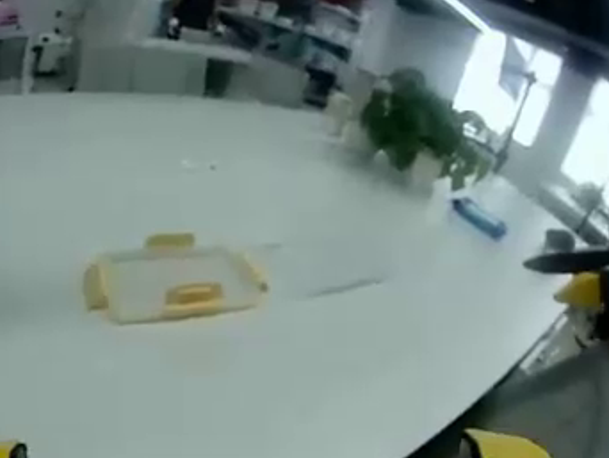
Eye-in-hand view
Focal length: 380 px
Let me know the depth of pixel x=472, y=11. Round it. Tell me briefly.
The range from the camera to pixel x=472, y=11 is 461 centimeters.

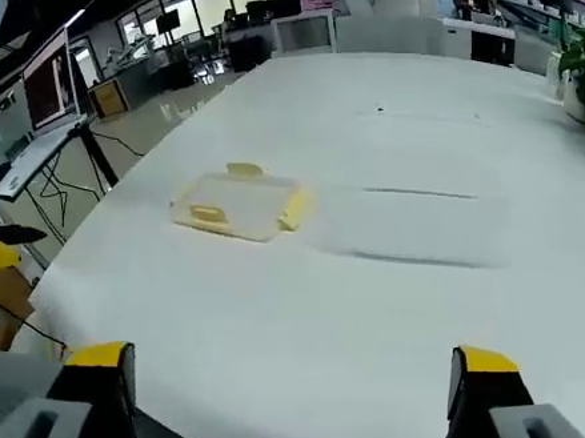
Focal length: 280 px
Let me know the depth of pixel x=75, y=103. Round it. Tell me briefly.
The range from the camera to pixel x=75, y=103 is 46 centimeters.

